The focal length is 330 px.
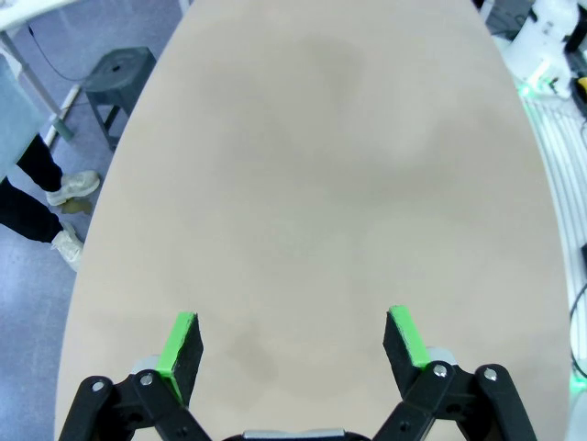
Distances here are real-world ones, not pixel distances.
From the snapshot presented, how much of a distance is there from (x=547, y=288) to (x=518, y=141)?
21.8cm

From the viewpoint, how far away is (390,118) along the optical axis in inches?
15.91

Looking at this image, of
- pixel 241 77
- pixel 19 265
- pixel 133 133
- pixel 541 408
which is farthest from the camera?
pixel 19 265

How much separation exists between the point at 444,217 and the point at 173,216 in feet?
0.996

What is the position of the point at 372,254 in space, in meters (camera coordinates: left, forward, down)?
(-0.083, 0.335, 0.028)

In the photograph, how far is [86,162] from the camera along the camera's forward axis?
4.744 ft

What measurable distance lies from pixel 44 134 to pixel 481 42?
2.101 m

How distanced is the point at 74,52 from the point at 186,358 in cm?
268.7

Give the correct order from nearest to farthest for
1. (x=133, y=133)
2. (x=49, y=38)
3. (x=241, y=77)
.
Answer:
(x=133, y=133), (x=241, y=77), (x=49, y=38)

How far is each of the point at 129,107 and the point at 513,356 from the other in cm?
138.4

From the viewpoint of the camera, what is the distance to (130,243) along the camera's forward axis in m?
0.342

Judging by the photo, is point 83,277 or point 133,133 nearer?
point 83,277

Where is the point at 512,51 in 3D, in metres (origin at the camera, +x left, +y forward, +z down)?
(-0.547, 0.617, -0.434)

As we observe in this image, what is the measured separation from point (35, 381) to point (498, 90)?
1826mm

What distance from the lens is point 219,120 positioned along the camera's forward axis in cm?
40.4

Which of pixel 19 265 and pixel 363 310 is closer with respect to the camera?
pixel 363 310

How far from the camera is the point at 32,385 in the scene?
1025mm

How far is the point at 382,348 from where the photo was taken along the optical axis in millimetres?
298

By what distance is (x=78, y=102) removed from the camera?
162.3cm

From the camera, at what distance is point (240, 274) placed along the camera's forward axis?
1.076ft

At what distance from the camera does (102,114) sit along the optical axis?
1.470m

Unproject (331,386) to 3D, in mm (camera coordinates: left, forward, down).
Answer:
(-37, 285, 149)

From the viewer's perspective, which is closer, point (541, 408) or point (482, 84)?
point (541, 408)
